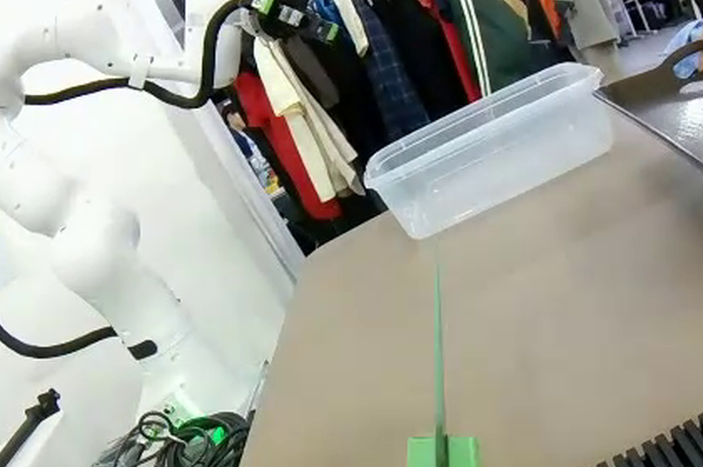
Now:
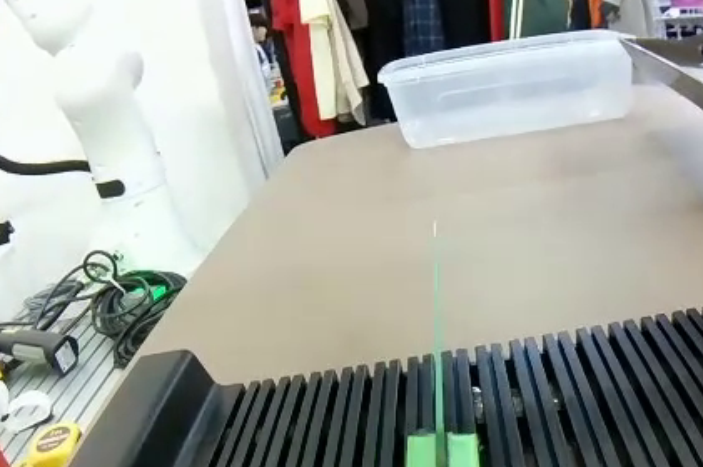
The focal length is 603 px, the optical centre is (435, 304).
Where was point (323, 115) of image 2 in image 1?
[323, 198]
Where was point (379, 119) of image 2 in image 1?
hidden
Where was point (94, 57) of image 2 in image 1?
[88, 231]
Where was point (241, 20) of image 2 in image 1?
[217, 126]
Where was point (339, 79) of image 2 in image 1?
[328, 159]
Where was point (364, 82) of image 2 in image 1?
[353, 155]
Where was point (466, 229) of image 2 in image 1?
[490, 336]
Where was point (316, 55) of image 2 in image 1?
[300, 144]
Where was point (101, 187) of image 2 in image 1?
[133, 350]
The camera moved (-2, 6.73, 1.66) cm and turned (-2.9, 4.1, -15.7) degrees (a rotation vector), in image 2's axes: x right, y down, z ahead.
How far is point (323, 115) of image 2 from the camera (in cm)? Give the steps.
Same point in image 1: (323, 198)
Lens distortion: too large to triangulate
Estimated depth ≈ 197.3 cm
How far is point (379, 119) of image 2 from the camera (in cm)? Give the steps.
Same point in image 1: hidden, so can't triangulate
Estimated depth ≈ 200.9 cm
